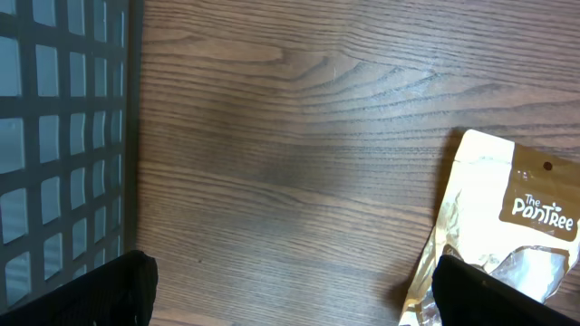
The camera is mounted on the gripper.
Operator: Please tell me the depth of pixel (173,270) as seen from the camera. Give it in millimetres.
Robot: 313 millimetres
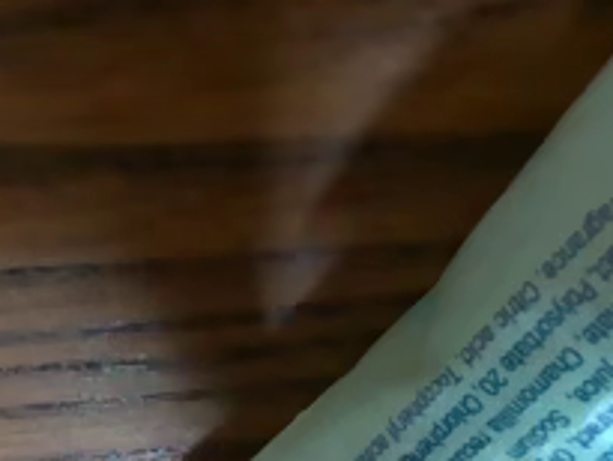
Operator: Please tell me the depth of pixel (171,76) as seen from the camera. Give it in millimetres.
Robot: 75 millimetres
